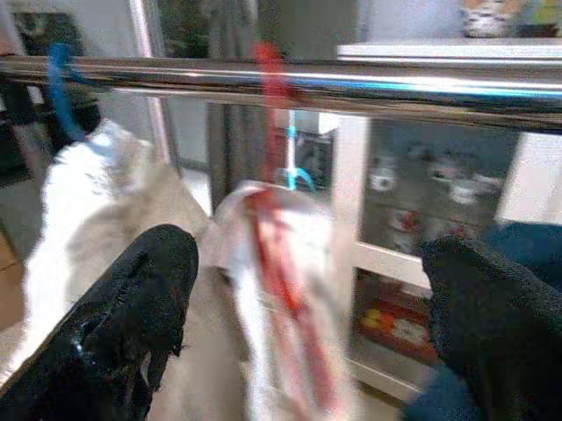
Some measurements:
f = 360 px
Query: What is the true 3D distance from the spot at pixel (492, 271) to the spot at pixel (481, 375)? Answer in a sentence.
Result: In the real scene, the spot at pixel (492, 271) and the spot at pixel (481, 375) are separated by 2.2cm, point to point.
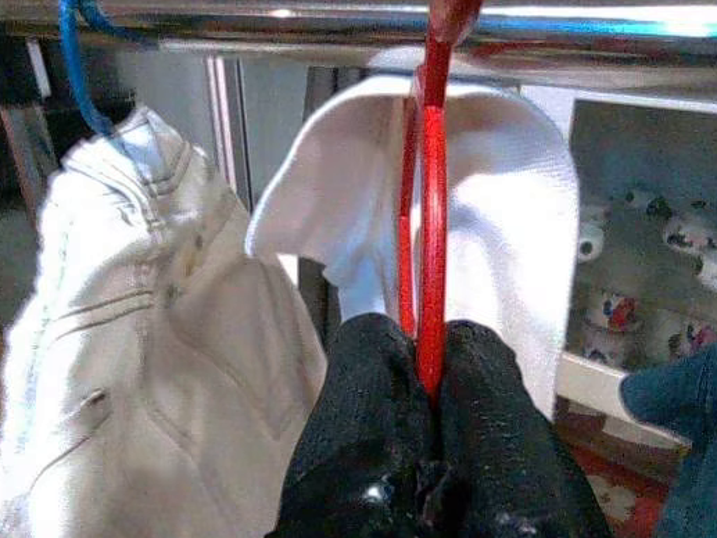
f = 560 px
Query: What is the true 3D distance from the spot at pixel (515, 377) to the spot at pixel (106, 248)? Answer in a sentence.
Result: In the real scene, the spot at pixel (515, 377) and the spot at pixel (106, 248) are separated by 18.1cm, point to point.
